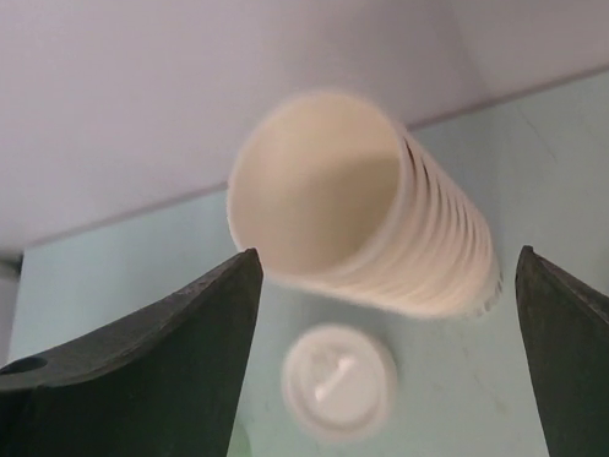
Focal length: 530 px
Prompt: Which sits closer to the camera, the lid at (340, 382) or the surface at (368, 267), in this frame?
Response: surface at (368, 267)

Prompt: Tell me whether the surface at (233, 23) is closer to the camera than the surface at (428, 129).
Response: yes

Prompt: Guess how far the surface at (189, 103) is from the lens. (Unit: centimetres) Just the number.
Response: 48.0

